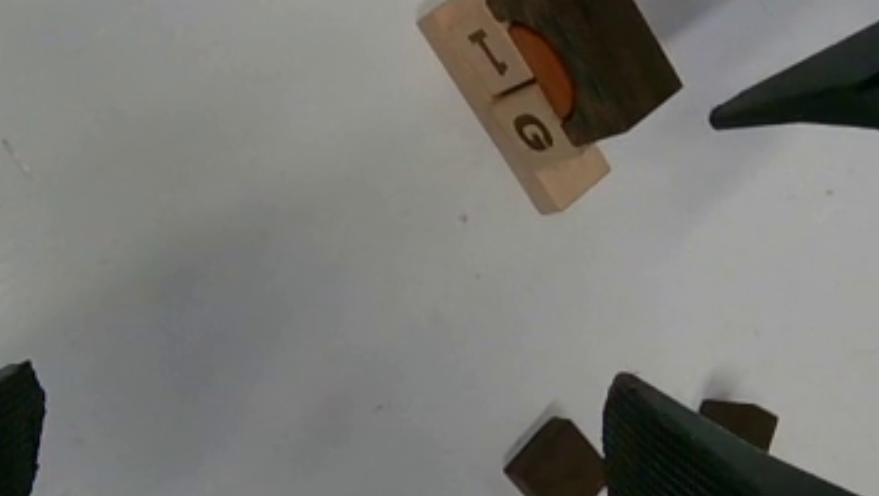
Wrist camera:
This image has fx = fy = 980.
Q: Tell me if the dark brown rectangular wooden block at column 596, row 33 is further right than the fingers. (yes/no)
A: Yes.
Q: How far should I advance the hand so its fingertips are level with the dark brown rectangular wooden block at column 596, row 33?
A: 6.8 in.
